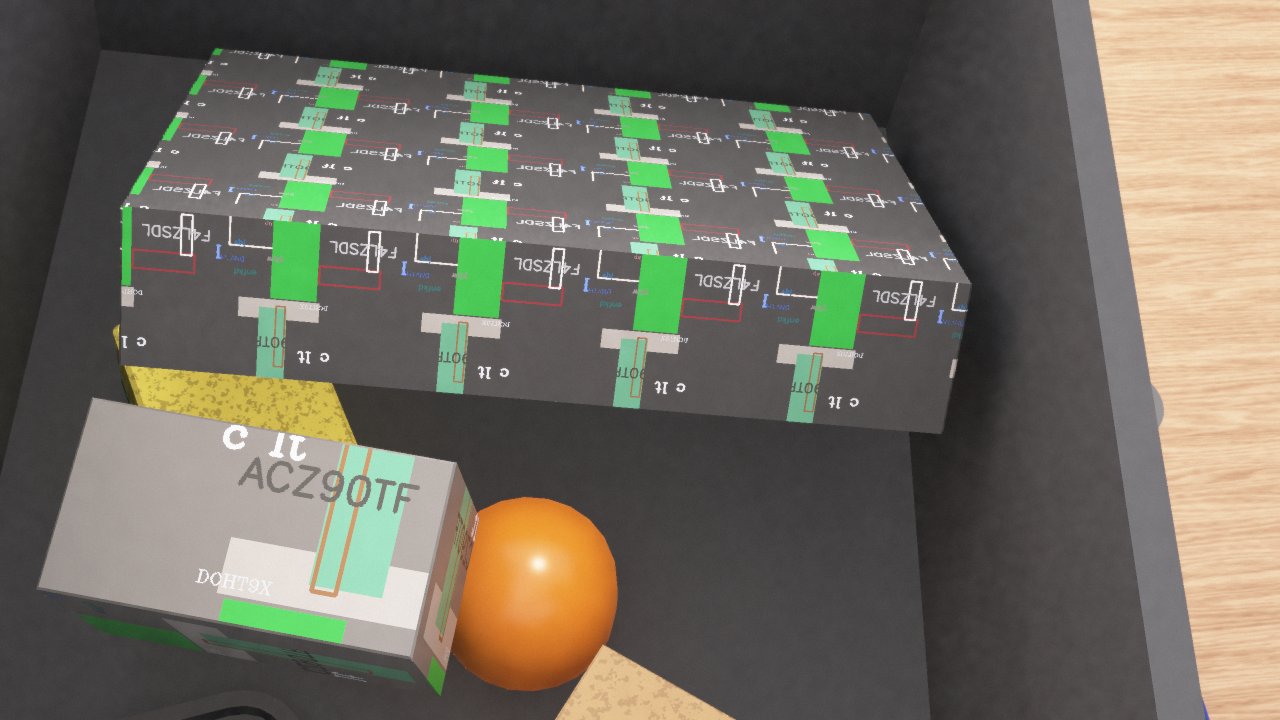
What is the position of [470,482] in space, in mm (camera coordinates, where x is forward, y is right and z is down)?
(782, -70, 50)

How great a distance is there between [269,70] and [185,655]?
250 mm

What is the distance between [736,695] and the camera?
74.4 cm

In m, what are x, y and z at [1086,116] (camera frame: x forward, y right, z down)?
(0.642, 0.151, -0.082)

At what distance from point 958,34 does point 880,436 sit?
174 millimetres

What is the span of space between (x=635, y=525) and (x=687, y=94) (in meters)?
0.231

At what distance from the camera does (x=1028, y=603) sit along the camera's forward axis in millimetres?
639

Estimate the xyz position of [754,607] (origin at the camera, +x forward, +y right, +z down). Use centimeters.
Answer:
(76.7, 4.6, 10.0)

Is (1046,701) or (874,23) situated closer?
(1046,701)

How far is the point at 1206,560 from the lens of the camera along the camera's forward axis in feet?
6.211

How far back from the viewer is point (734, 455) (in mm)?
806

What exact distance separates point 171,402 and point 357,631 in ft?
0.581

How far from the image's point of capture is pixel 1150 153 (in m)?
2.192

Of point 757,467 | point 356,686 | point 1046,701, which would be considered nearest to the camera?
point 1046,701

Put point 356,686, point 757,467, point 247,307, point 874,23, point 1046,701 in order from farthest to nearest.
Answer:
point 874,23, point 757,467, point 356,686, point 247,307, point 1046,701

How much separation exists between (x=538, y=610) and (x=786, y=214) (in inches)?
6.81

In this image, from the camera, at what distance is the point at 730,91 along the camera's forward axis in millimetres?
902

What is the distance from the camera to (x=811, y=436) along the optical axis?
0.816 metres

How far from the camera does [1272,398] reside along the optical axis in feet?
6.618

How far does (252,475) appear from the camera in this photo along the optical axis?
2.044ft

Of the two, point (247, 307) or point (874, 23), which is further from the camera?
point (874, 23)

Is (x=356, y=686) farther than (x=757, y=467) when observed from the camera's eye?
No

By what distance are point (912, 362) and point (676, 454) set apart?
0.511 ft
